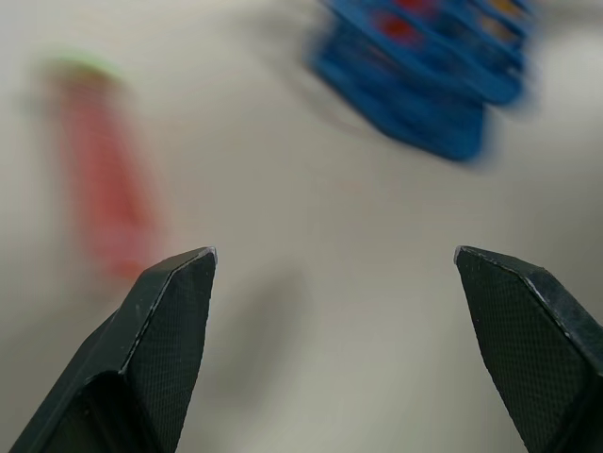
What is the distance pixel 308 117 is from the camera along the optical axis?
0.217 metres

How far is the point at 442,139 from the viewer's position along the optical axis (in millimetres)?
219

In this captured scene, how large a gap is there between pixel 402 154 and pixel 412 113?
28 mm

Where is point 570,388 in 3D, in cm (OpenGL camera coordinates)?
(4.4, -2.6, -5.9)

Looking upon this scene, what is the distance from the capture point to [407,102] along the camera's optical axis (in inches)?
8.78

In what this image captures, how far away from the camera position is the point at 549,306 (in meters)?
0.065

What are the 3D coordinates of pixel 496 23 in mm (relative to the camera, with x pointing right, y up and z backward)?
(129, 136, -236)

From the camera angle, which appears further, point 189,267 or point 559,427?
point 189,267

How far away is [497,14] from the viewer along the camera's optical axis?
9.48 inches

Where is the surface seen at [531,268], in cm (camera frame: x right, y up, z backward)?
(4.7, -0.8, -7.4)

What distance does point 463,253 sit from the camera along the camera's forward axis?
9.7 centimetres

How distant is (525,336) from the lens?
0.230ft

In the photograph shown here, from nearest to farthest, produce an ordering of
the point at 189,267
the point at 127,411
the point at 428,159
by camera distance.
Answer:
the point at 127,411, the point at 189,267, the point at 428,159

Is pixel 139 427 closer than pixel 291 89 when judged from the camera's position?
Yes

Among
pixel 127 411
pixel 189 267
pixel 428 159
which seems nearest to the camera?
pixel 127 411

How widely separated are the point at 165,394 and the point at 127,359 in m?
0.014

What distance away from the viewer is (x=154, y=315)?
0.064 m

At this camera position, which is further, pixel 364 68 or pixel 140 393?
pixel 364 68

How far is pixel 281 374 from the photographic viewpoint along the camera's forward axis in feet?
0.423

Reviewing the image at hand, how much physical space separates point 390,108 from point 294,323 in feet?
0.484

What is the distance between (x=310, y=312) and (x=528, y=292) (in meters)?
0.092

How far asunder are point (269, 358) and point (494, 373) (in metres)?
0.075
